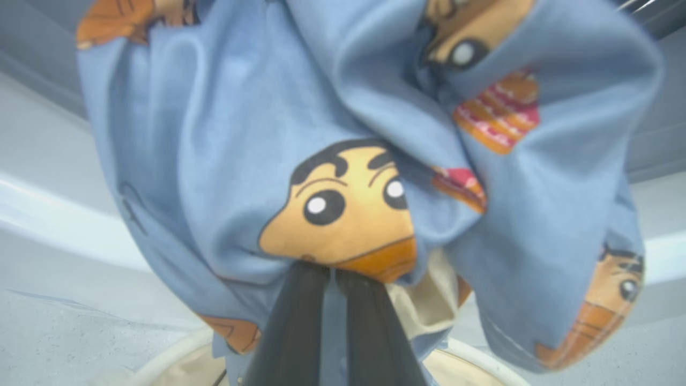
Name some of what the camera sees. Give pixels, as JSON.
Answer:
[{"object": "clothes", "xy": [224, 177]}]

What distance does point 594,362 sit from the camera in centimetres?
40.9
